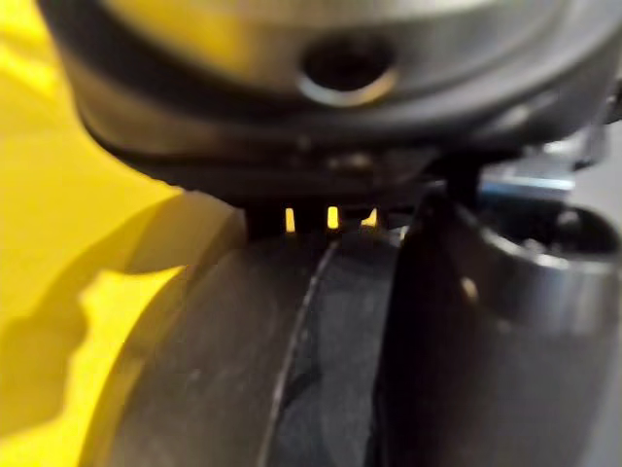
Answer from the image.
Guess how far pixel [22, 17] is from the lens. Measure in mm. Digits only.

73

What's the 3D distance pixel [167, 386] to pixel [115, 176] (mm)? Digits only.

65

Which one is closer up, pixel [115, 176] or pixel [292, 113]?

pixel [292, 113]

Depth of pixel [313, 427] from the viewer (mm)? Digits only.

66

